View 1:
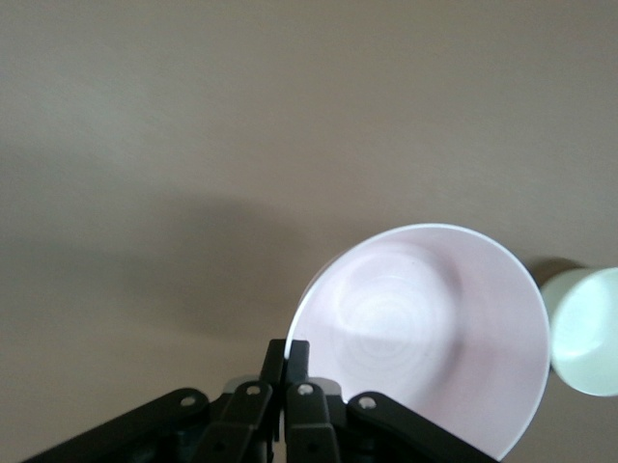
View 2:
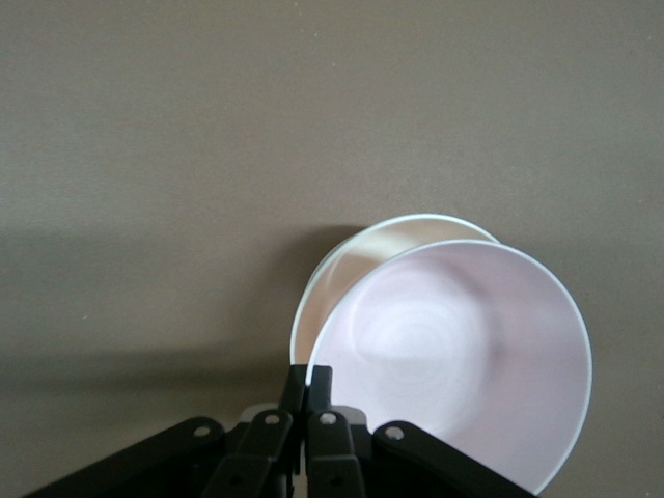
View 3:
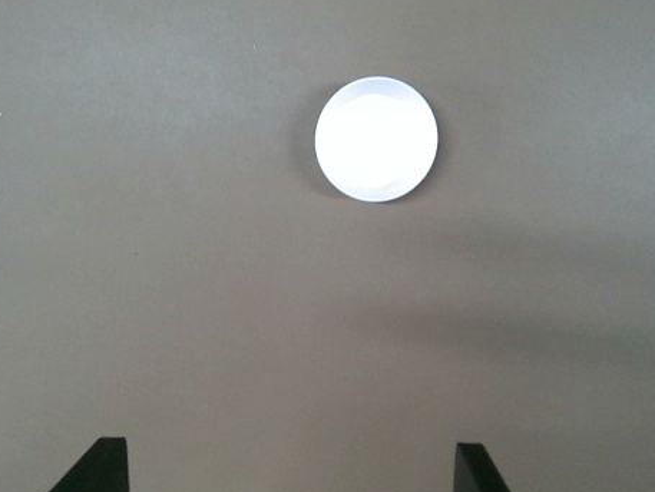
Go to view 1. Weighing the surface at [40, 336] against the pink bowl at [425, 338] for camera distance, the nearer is the pink bowl at [425, 338].
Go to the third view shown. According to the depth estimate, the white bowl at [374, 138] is 0.583 meters from the camera.
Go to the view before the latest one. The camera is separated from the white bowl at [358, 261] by 0.214 meters.
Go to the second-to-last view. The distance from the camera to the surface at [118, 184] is 0.198 meters.
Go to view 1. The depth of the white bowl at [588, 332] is 0.358 meters.
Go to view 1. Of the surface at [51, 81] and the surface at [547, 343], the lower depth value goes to the surface at [547, 343].
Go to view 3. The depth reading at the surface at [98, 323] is 0.637 meters.
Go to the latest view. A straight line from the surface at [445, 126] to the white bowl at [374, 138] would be 0.075 meters long.
